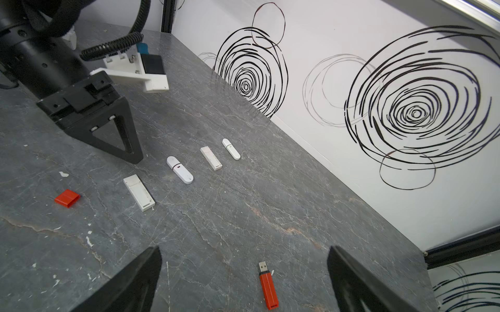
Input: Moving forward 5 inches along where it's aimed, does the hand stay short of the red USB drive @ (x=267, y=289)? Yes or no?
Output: no
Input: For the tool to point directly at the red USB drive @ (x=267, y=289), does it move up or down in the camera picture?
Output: Camera frame says down.
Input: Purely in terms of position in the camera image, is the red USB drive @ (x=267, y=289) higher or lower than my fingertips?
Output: In the camera image, the red USB drive @ (x=267, y=289) appears lower than the fingertips.
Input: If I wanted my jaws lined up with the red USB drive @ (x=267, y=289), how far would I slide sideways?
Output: Estimate: 1.2 inches right.
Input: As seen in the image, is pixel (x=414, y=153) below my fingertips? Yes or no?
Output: No.
